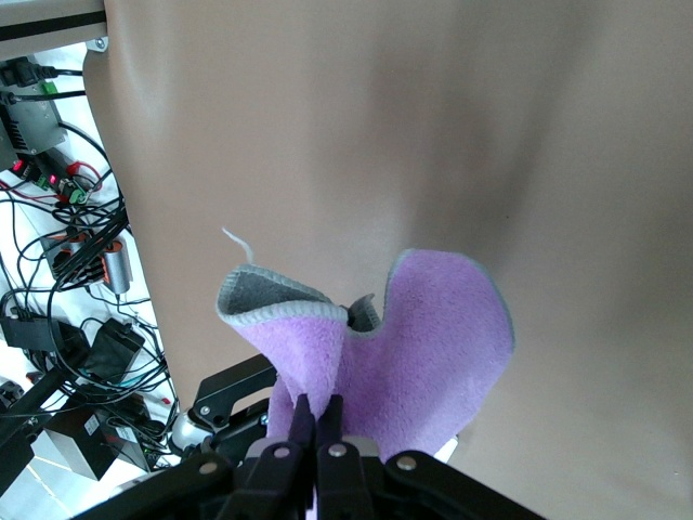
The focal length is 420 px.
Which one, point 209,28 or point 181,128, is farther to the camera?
point 181,128

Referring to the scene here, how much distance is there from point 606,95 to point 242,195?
0.372 m

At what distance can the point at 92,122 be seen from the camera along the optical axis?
52.8 centimetres

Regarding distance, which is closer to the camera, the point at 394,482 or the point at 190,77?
the point at 394,482

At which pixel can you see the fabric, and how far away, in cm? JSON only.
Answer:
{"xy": [401, 346], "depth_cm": 17.5}

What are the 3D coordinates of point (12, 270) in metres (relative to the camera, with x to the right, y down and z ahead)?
(-0.639, 0.016, 0.788)

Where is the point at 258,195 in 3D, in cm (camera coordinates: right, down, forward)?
(-10.5, -7.7, 48.5)

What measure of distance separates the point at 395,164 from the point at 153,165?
298 millimetres

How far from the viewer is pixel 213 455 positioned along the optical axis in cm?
11.2

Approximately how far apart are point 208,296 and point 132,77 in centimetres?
30.3

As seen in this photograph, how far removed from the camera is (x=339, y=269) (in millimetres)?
506

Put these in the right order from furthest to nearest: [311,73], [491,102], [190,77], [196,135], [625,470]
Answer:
[625,470] > [196,135] > [190,77] > [311,73] > [491,102]

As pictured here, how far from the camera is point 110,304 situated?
0.772 meters

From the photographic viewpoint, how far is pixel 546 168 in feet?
1.221

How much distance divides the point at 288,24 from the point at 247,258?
0.920 feet

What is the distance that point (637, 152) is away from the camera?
344 mm

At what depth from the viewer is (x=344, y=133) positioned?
41.2cm

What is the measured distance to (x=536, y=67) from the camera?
13.13 inches
